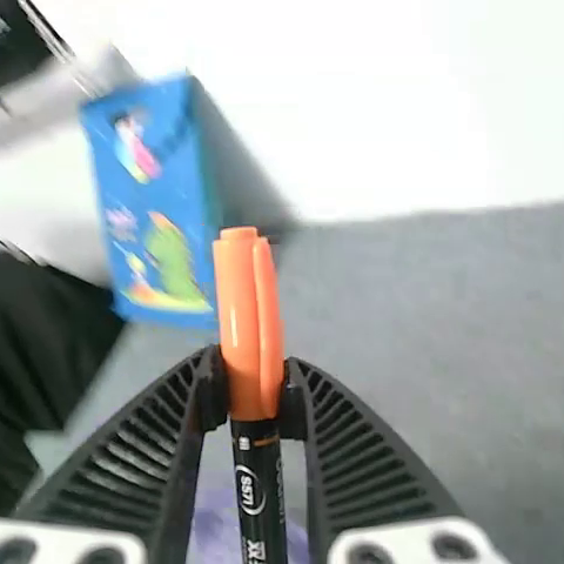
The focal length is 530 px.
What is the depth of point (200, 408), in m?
0.12
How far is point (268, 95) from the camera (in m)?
0.54
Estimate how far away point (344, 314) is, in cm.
53.4
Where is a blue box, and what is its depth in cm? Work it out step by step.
Location: (158, 205)
Opposite edges: (135, 85), (179, 325)
Size in the image = √((179 - 135)² + (325 - 85)²) = 244 px
Real size ≈ 29.6 cm
Distance from the camera = focal length × real size / size in the image = 530 × 29.6 / 244 = 64.3 cm
